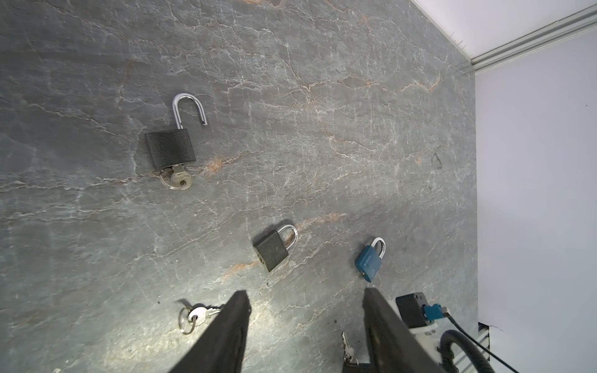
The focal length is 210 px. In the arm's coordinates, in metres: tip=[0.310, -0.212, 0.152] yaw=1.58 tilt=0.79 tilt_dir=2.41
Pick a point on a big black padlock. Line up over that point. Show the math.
Big black padlock: pixel (170, 150)
Where the gripper would land: (221, 250)
Error right in the picture ≈ -0.047 m
Error up in the picture ≈ 0.084 m
Picture right, in the arm's axes = (cos(yaw), sin(yaw)) = (cos(1.58), sin(1.58)) = (-0.009, 1.000)
Picture up, in the arm's axes = (-sin(yaw), cos(yaw)) = (-1.000, -0.009)
Move = error right × picture right + error up × picture up = -0.047 × (-0.009, 1.000) + 0.084 × (-1.000, -0.009) = (-0.084, -0.048) m
Target = tip + move = (0.310, -0.212) + (-0.084, -0.048) = (0.226, -0.260) m
Length of the move = √((-0.084)² + (-0.048)²) = 0.097 m
Lined up before moving (within 0.02 m)? 0.097 ≥ 0.02, so no
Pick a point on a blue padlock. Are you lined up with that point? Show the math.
Blue padlock: pixel (370, 258)
Where the gripper would land: (221, 250)
Error right in the picture ≈ 0.207 m
Error up in the picture ≈ -0.032 m
Picture right, in the arm's axes = (cos(yaw), sin(yaw)) = (cos(1.58), sin(1.58)) = (-0.009, 1.000)
Picture up, in the arm's axes = (-sin(yaw), cos(yaw)) = (-1.000, -0.009)
Move = error right × picture right + error up × picture up = 0.207 × (-0.009, 1.000) + (-0.032) × (-1.000, -0.009) = (0.030, 0.207) m
Target = tip + move = (0.310, -0.212) + (0.030, 0.207) = (0.340, -0.005) m
Length of the move = √(0.030² + 0.207²) = 0.209 m
Lined up (within 0.02 m)? 0.209 ≥ 0.02, so no
